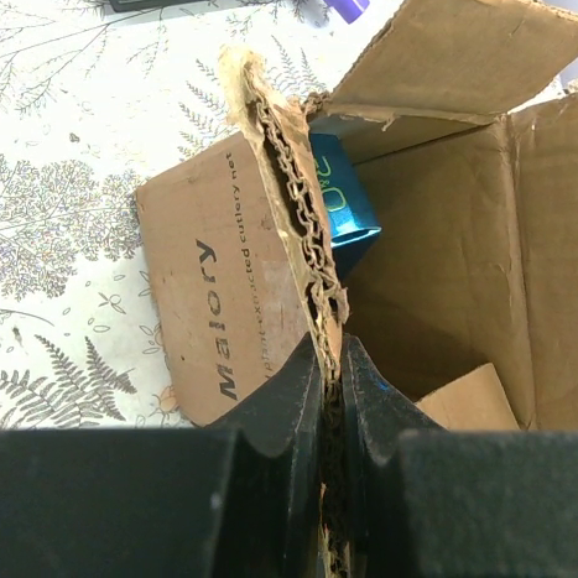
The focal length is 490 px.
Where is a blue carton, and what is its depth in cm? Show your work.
Pixel: (352, 218)
Endpoints: (335, 137), (360, 258)
Span in pixels = √((360 - 335)² + (258 - 137)²) = 124 px
Physical span ≈ 5.2 cm
Depth = focal length · physical span / span in pixels = 490 · 5.2 / 124 = 20.5 cm
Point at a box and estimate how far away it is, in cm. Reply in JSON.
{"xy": [505, 261], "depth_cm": 22.1}
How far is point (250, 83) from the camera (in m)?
0.100
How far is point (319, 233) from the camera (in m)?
0.109
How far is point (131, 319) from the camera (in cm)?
32.7
